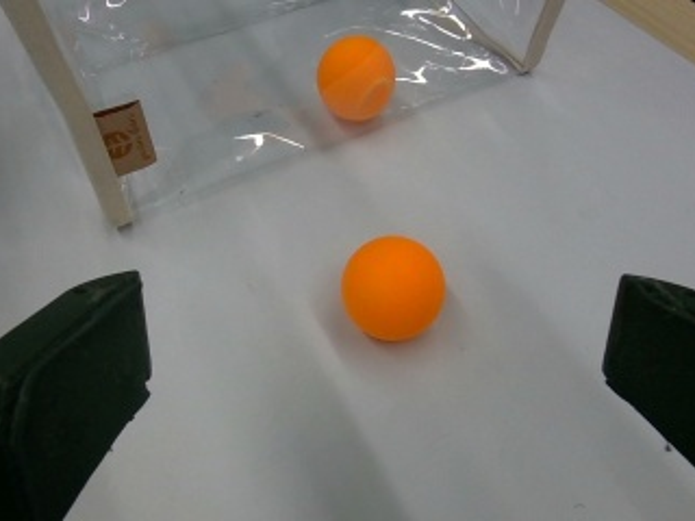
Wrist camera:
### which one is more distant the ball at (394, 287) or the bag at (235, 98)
The bag is further.

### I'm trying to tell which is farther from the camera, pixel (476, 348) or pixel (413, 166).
Farther: pixel (413, 166)

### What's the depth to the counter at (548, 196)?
Somewhere near 234 millimetres.

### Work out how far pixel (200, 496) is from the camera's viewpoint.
It's roughly 161 millimetres from the lens.

